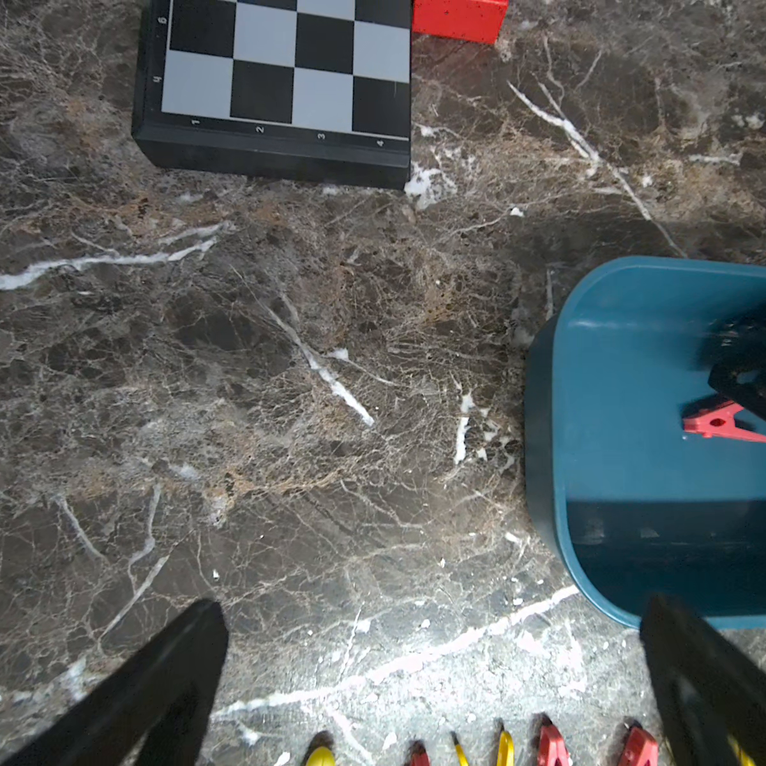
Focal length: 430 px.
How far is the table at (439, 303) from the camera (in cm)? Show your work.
Actual size ≈ 39.0 cm
Opposite edges: (439, 41), (439, 729)
Size in the image = 729 - 41 = 688 px
Depth = focal length · actual size / size in the image = 430 · 39.0 / 688 = 24.4 cm
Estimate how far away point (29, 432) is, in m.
0.217
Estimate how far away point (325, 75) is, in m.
0.237
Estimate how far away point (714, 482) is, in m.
0.275
